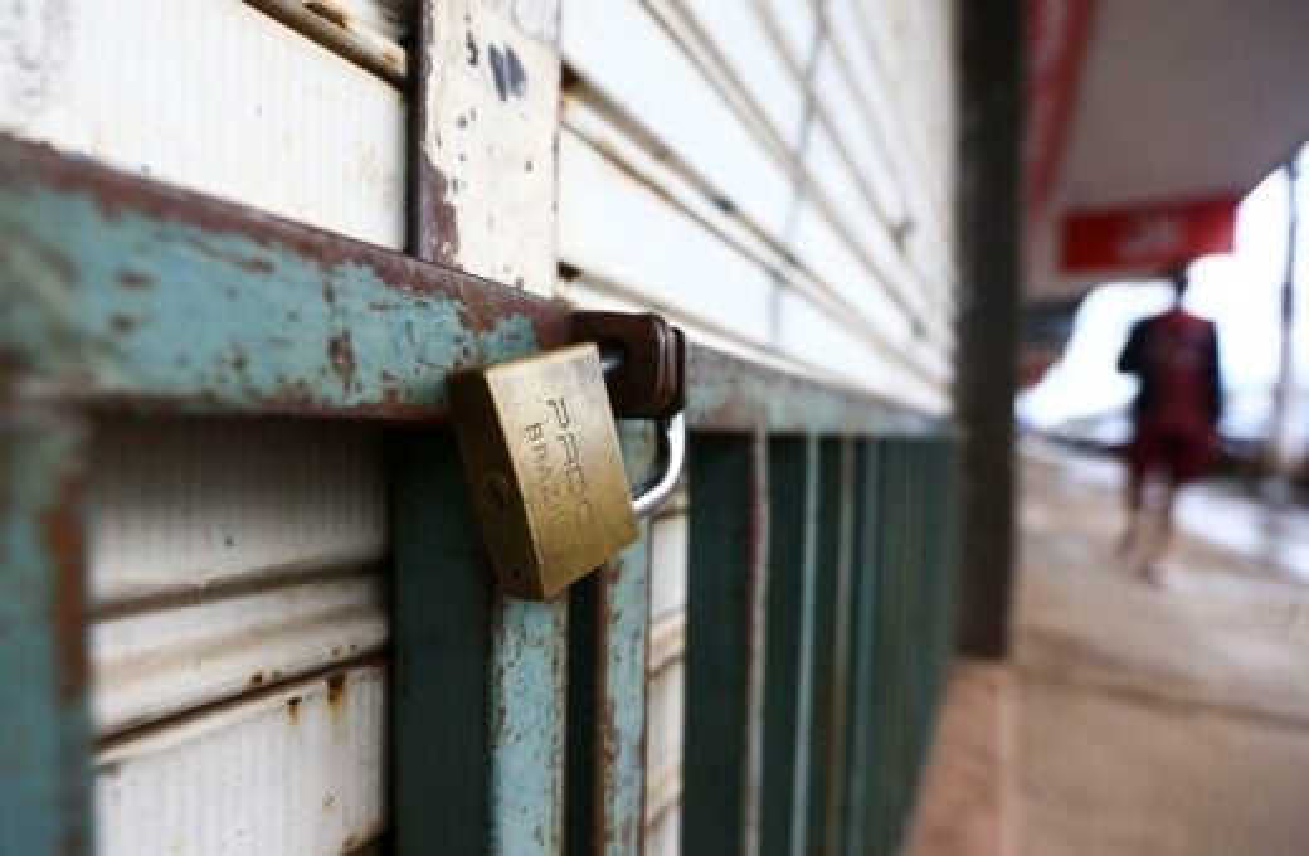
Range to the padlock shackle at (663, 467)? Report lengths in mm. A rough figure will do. 221
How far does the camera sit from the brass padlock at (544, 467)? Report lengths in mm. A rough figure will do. 171
